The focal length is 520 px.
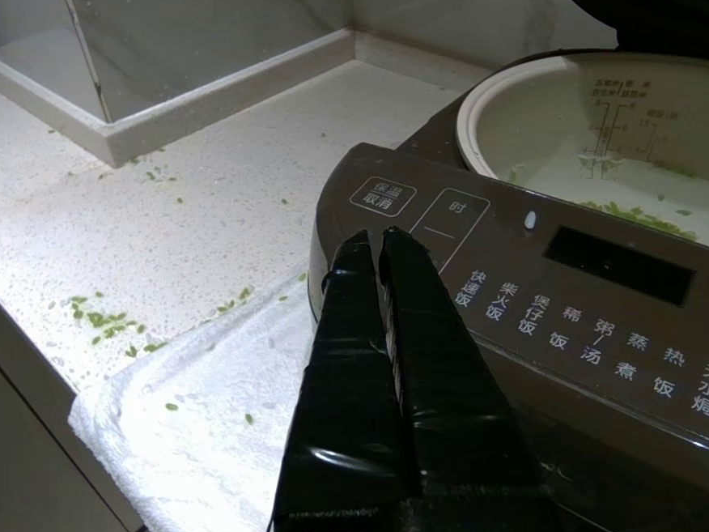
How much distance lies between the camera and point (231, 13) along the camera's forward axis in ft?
2.040

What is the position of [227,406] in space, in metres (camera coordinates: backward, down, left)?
(-0.346, 0.095, 0.086)

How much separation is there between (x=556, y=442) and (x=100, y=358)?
344 millimetres

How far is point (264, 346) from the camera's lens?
0.383 metres

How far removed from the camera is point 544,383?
0.144 m

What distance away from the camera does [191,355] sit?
1.237ft

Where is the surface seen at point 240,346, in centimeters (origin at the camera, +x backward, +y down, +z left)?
(-38.4, 6.0, 8.5)

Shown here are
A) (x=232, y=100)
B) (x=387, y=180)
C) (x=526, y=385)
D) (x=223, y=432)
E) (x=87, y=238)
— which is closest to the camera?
(x=526, y=385)

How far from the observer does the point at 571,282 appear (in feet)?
0.541

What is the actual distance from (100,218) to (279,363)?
26.8cm

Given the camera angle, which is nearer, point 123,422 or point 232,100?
point 123,422

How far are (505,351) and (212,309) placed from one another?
0.312 metres

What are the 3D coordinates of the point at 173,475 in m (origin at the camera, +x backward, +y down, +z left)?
(-0.310, 0.128, 0.110)

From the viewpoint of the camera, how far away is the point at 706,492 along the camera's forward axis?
0.125m

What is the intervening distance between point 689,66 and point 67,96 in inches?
24.04

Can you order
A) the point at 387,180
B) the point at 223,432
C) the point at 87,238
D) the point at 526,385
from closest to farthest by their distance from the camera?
the point at 526,385, the point at 387,180, the point at 223,432, the point at 87,238

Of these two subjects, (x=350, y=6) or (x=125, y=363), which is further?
(x=350, y=6)

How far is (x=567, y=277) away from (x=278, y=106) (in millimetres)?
588

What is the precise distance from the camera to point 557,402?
5.58 inches

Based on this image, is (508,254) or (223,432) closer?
(508,254)

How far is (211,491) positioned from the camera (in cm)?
30.3

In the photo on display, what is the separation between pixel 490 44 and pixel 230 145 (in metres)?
0.357

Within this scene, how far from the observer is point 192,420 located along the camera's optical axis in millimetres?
338
